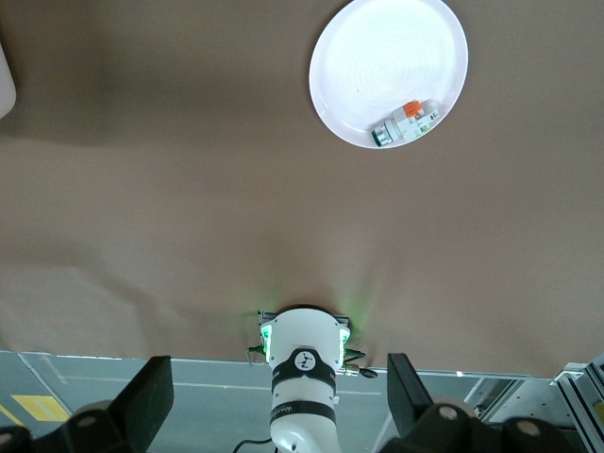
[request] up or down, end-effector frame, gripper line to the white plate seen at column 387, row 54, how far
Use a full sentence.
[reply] The white plate seen at column 387, row 54 is 23.3 cm up.
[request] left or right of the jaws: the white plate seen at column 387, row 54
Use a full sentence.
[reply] It's right for the white plate seen at column 387, row 54.
